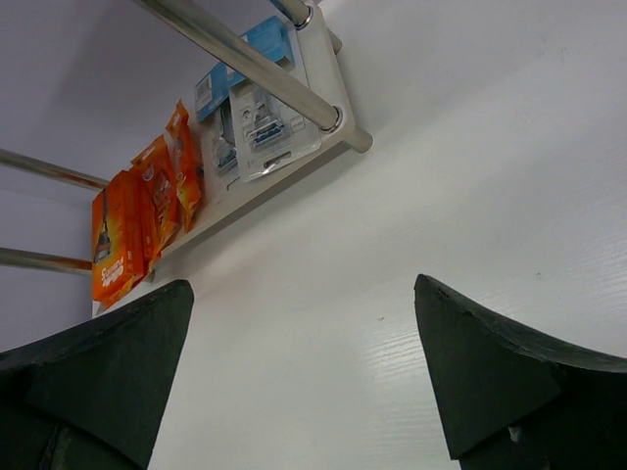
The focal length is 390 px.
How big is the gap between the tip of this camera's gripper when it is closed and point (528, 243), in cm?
24.9

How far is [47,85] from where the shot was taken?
1.952 ft

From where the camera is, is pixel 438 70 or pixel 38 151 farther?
pixel 38 151

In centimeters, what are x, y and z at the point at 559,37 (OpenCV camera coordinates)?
(21.4, -17.5, 33.4)

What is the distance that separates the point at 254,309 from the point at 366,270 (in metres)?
0.175

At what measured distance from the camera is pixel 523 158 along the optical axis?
0.334m

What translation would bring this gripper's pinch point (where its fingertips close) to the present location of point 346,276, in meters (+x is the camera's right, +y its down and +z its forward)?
(0.039, 0.023, 0.276)

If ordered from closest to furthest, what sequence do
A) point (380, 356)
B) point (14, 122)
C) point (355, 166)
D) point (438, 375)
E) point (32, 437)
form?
point (32, 437), point (438, 375), point (380, 356), point (355, 166), point (14, 122)

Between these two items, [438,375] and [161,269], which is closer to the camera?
[438,375]

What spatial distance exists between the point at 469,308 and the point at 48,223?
0.971 m

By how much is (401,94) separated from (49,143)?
64.6 centimetres

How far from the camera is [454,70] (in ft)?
1.289

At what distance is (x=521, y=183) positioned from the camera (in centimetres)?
33.1

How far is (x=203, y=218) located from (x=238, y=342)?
0.169m

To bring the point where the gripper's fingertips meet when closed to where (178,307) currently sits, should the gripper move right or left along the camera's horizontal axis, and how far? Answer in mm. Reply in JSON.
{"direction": "left", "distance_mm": 43}

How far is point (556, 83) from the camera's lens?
0.329 m

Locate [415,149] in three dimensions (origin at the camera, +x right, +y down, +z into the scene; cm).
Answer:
(10.5, -9.2, 40.2)

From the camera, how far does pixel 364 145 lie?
43.3 centimetres

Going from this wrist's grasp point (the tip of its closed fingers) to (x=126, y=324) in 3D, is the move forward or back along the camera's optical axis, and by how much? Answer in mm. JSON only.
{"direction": "back", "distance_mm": 50}

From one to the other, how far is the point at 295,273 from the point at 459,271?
0.653 ft

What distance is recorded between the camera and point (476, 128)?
366mm

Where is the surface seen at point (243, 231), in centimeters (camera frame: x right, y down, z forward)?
(-10.2, -0.9, 55.1)

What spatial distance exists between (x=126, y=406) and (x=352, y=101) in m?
0.438

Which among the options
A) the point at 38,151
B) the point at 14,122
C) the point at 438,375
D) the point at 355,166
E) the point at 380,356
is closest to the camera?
the point at 438,375

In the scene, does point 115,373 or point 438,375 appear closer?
point 115,373

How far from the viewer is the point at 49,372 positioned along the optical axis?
0.070 meters

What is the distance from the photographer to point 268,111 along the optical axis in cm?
42.6
